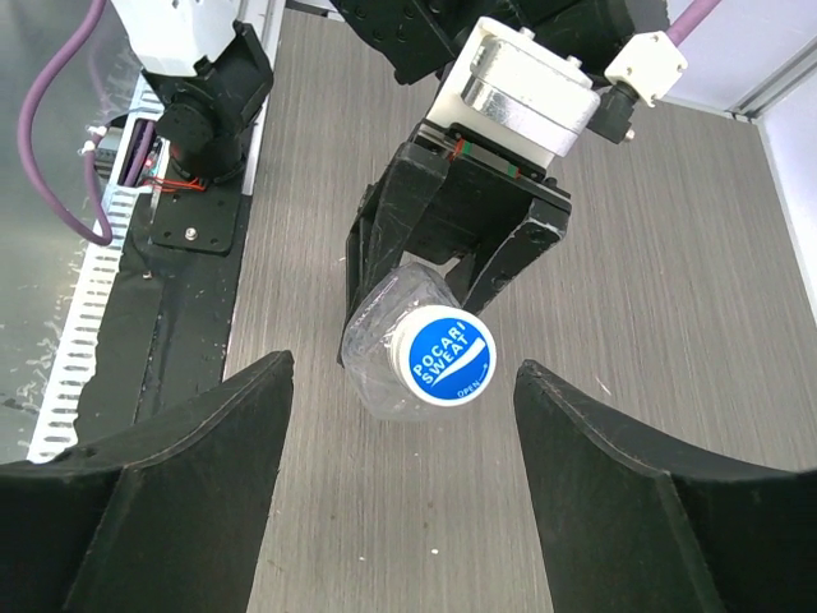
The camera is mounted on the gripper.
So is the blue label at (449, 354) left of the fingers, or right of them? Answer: Right, as far as I can tell.
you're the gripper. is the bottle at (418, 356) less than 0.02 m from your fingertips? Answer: yes
